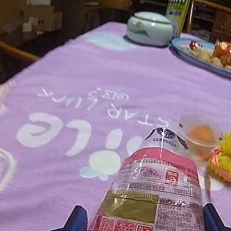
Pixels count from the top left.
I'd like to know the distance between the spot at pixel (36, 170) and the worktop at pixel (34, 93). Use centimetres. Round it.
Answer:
15 cm.
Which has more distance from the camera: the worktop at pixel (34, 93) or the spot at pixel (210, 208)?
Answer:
The worktop at pixel (34, 93).
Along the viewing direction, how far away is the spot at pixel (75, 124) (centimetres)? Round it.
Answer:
27 cm.
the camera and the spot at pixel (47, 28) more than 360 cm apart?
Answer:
Nope.
